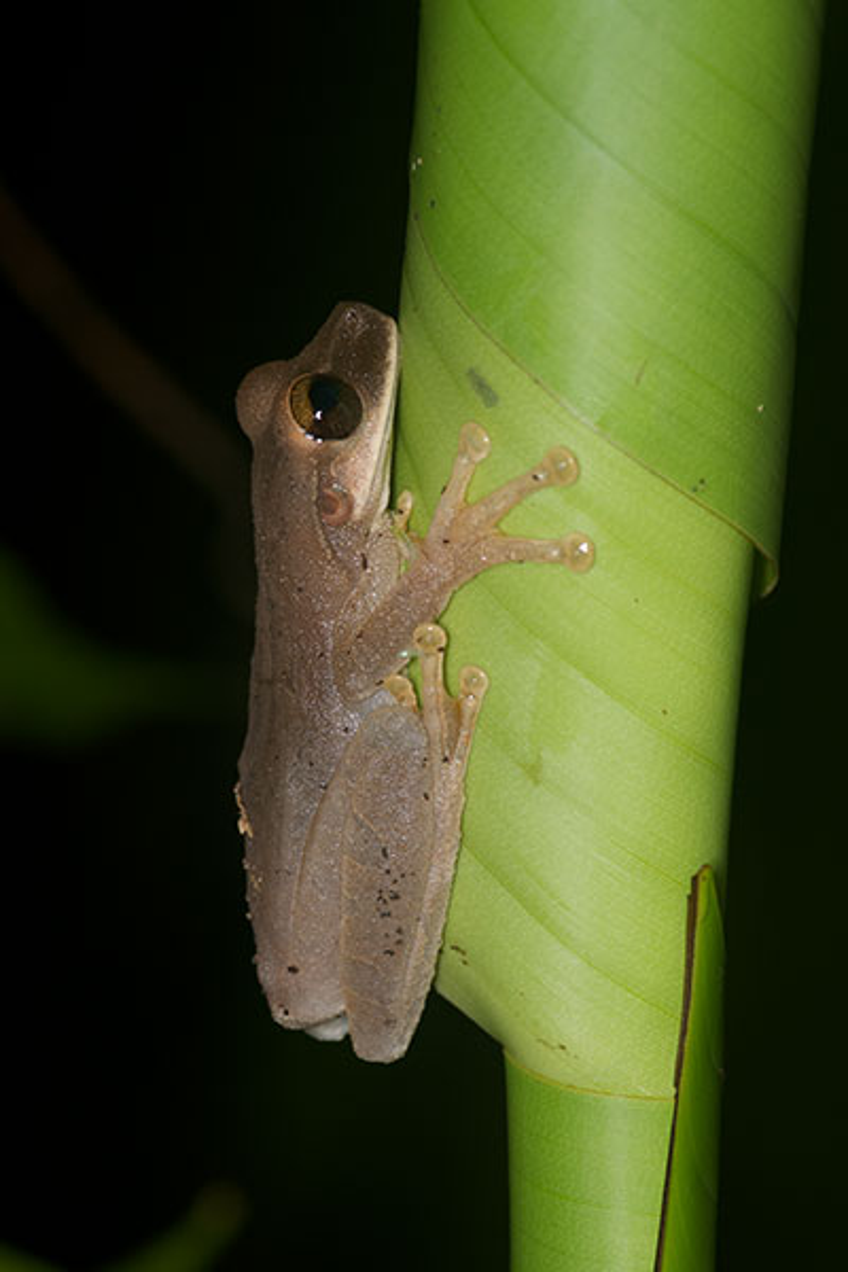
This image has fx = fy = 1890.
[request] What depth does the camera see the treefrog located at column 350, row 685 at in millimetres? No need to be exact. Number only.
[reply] 105
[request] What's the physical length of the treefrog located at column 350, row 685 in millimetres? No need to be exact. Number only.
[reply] 41
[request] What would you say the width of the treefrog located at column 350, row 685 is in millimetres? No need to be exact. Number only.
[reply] 13
